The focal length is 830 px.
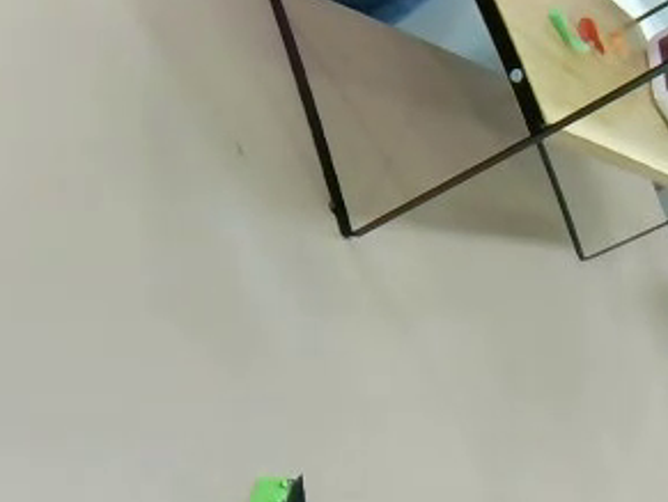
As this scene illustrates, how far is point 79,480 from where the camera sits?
39.4 centimetres

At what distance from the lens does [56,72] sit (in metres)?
0.50

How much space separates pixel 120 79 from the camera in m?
0.54

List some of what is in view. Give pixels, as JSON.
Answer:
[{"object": "shelf", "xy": [588, 76]}]

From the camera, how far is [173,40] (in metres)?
0.60
